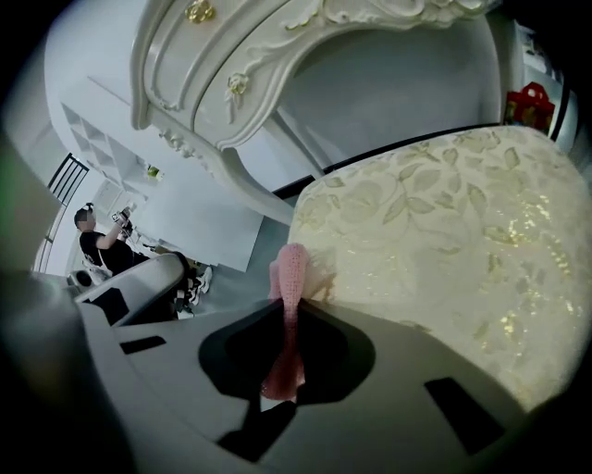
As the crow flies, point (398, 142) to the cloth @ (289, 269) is 722mm.
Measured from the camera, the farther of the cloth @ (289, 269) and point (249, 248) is point (249, 248).
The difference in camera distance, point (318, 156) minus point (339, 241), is 559mm.
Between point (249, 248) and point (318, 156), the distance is 761mm.
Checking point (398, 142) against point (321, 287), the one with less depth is point (321, 287).
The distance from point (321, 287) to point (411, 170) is 119mm.
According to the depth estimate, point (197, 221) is 764mm from the camera.
